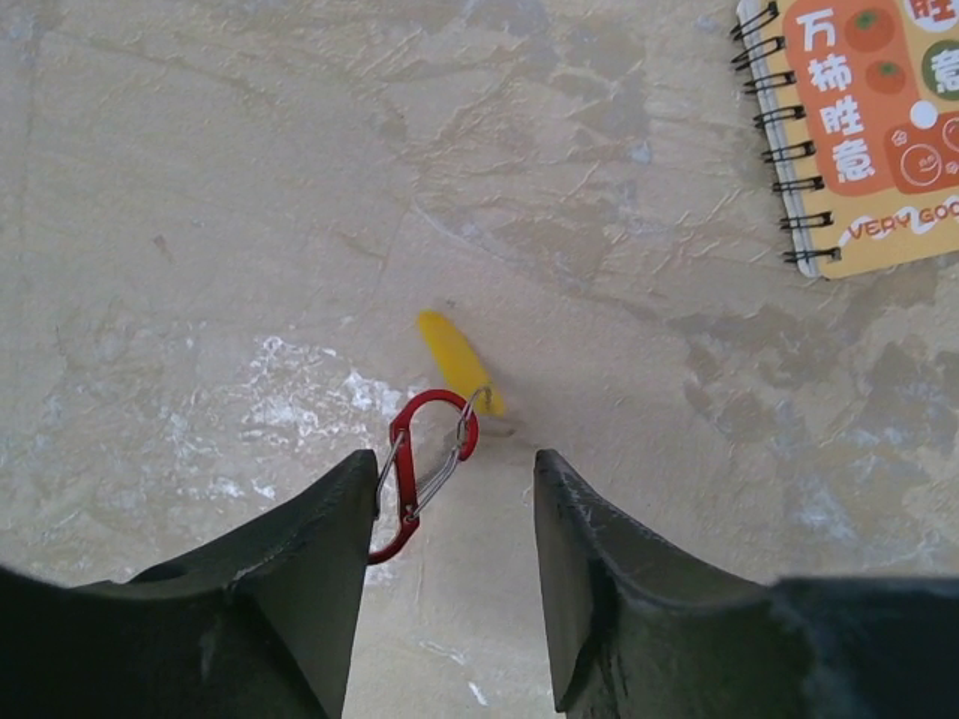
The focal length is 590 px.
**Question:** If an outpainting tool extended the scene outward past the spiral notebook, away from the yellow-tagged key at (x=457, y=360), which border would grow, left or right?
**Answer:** Right.

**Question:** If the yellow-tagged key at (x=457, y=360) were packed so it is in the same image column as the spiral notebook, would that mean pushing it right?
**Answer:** Yes.

